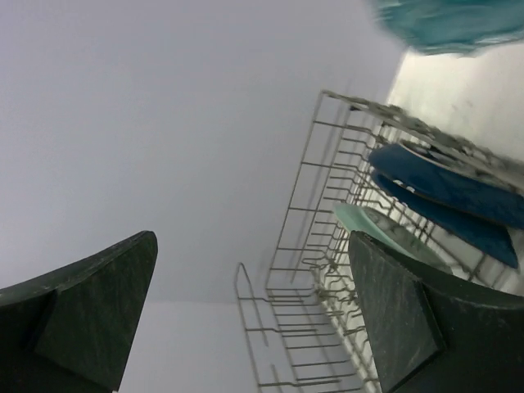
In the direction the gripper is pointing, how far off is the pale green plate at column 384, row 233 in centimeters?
12.7
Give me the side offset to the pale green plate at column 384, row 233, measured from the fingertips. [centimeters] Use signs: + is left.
-14.8
